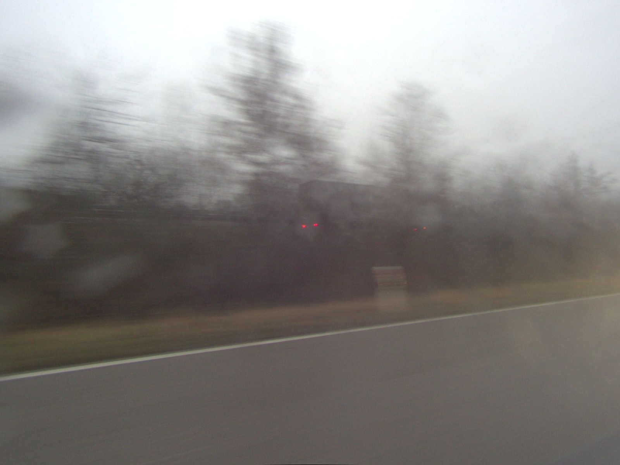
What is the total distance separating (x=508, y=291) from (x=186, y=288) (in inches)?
351

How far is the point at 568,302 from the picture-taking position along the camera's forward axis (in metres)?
9.03

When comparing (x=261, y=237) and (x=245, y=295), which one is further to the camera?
(x=261, y=237)

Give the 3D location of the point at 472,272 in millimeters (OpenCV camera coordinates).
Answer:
(6269, 1470, 14673)

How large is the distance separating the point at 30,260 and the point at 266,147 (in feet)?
20.3

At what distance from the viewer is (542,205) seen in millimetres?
19511

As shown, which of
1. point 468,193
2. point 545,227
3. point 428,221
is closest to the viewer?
point 428,221

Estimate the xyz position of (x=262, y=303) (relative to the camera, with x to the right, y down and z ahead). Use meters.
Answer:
(-1.24, 1.77, 9.95)

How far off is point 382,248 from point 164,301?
7331mm

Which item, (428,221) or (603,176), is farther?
(603,176)

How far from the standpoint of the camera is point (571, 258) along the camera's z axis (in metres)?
18.5

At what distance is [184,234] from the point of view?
1018 cm

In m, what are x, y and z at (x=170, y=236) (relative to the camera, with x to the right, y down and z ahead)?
(-3.64, 0.11, 9.99)

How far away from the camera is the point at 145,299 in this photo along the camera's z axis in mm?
9096

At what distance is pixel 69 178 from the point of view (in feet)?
38.3

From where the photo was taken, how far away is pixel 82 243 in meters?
8.70

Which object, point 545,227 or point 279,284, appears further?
point 545,227

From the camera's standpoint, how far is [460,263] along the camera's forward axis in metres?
14.3

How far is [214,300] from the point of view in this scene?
10.1m

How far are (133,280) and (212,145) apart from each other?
13.5ft

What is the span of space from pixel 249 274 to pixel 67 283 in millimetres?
3823

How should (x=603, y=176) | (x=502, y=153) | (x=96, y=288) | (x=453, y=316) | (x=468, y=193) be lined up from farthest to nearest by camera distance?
(x=603, y=176) → (x=502, y=153) → (x=468, y=193) → (x=96, y=288) → (x=453, y=316)

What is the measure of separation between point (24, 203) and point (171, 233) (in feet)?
11.1
